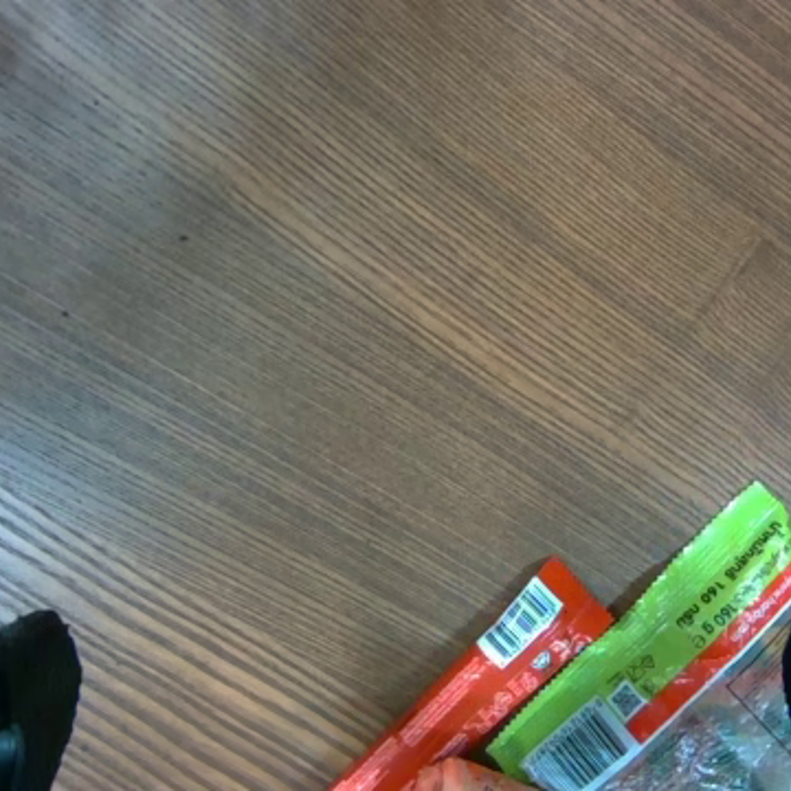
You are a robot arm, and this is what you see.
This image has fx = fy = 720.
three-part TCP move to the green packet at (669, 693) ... Right: 87mm, down: 143mm, forward: 119mm
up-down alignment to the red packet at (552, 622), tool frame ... Down: 117mm
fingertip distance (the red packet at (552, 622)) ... 178mm
